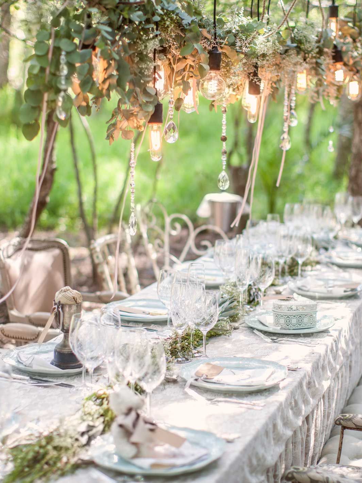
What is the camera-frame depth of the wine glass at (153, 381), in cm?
179.0
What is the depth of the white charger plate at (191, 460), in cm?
159.1
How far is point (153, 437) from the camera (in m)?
1.598
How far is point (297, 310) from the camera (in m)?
2.654
